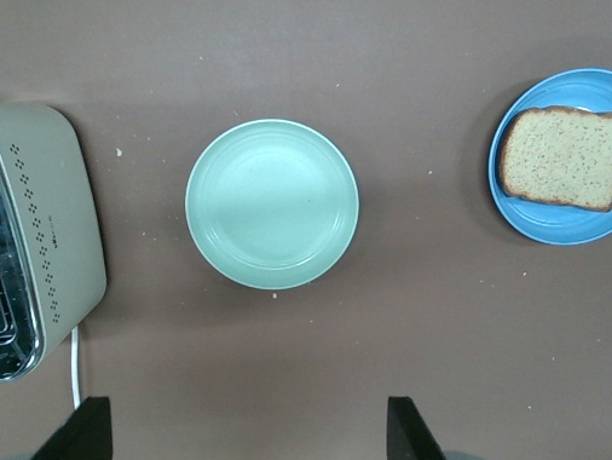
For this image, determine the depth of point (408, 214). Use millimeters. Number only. 574
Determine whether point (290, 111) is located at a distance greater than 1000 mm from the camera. Nope.
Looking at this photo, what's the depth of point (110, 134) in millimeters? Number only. 533
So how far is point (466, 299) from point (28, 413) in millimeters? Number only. 604
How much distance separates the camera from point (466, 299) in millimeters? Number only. 605
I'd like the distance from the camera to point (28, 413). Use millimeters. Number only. 615
